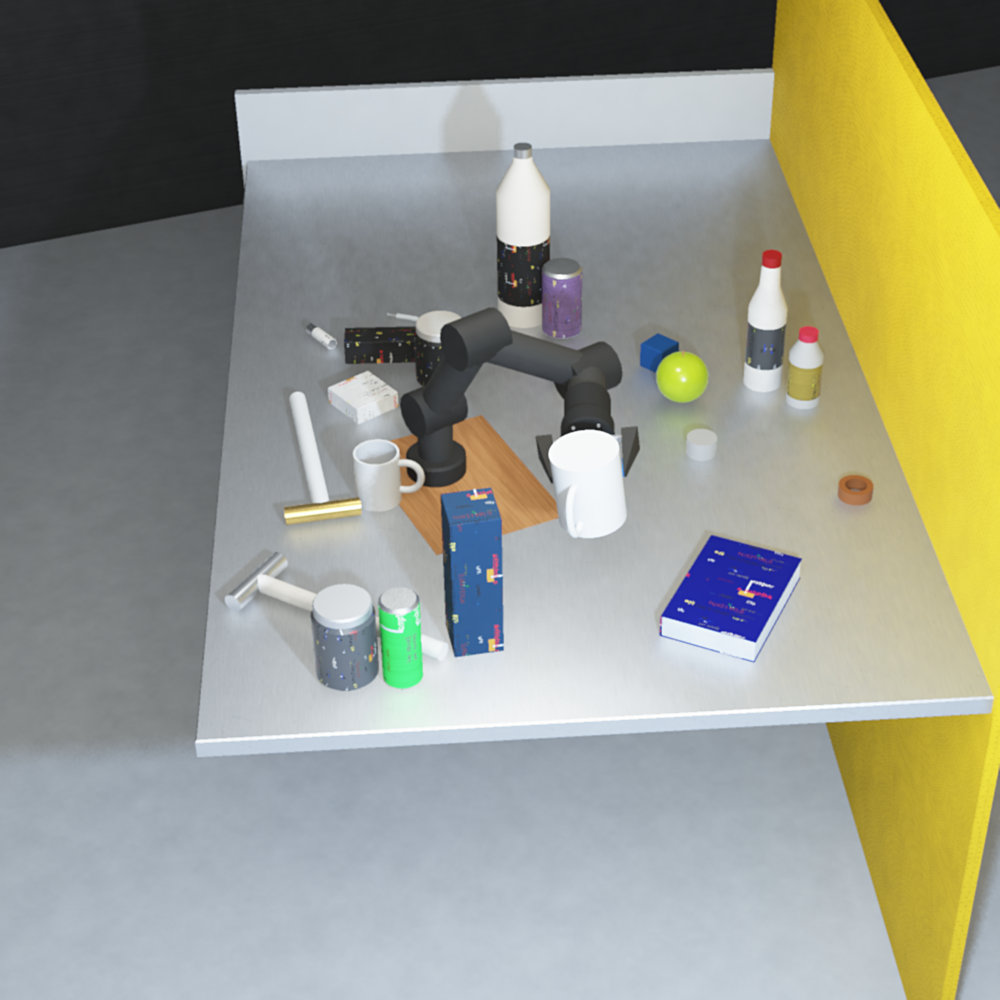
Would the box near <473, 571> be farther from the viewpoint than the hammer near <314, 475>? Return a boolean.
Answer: false
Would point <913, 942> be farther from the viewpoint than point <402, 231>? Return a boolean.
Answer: false
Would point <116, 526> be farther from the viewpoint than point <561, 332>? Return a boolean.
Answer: true
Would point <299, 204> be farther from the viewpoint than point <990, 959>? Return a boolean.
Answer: true
